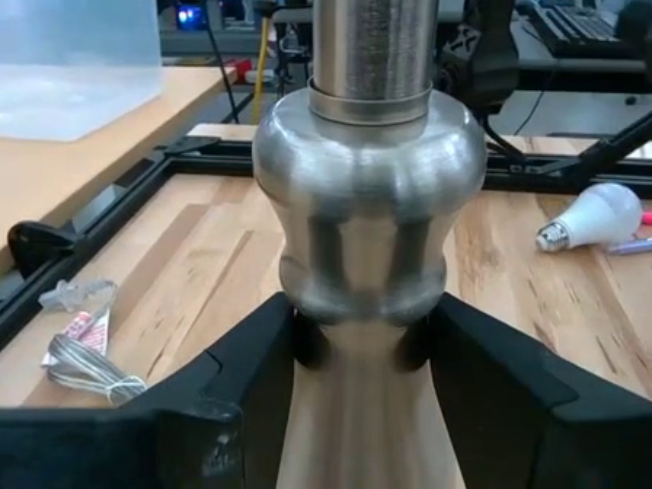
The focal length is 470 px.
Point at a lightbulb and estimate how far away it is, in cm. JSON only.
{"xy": [601, 219], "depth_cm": 45.3}
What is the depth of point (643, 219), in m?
0.502
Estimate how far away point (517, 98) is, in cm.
94.4
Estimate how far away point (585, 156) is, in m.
0.550
